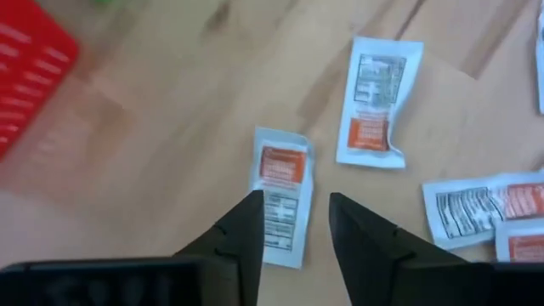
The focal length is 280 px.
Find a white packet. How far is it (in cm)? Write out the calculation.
Position in the image: (386, 59)
Opposite edges: (369, 166), (388, 40)
Size in the image = sqrt((388 - 369)^2 + (166 - 40)^2) = 127 px
Real size: about 6.4 cm
Depth = focal length * real size / size in the image = 280 * 6.4 / 127 = 14.1 cm
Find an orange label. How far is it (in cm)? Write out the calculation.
Position in the image: (282, 161)
Opposite edges: (261, 161), (303, 167)
Size in the image = sqrt((303 - 261)^2 + (167 - 161)^2) = 42 px
Real size: about 2.1 cm
Depth = focal length * real size / size in the image = 280 * 2.1 / 42 = 14.0 cm
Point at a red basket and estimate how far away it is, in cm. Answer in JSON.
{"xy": [38, 48], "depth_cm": 11.9}
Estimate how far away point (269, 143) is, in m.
0.137
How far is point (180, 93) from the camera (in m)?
0.140
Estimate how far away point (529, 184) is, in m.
0.131
